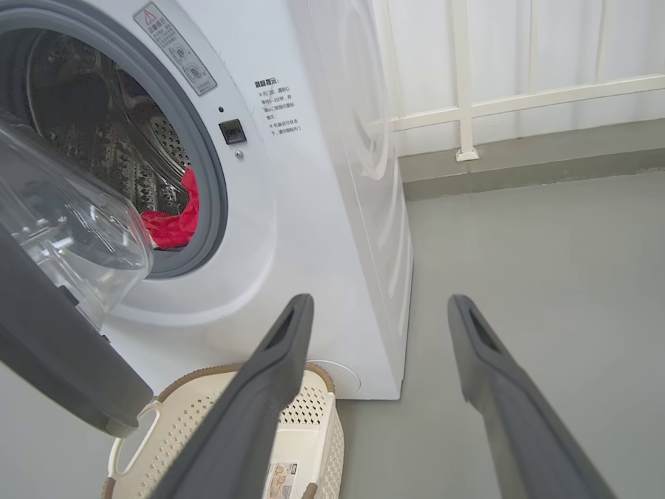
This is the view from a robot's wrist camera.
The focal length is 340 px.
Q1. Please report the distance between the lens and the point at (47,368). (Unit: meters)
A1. Maybe 0.193 meters.

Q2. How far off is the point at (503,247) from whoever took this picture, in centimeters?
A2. I'd estimate 76.3 centimeters.

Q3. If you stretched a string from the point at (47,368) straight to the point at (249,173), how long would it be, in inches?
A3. Roughly 9.1 inches in a straight line.

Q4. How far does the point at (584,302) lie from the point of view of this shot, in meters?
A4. Somewhere near 0.570 meters.

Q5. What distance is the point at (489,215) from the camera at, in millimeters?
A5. I'd estimate 886 millimeters.

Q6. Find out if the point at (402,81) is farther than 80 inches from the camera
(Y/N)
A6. N

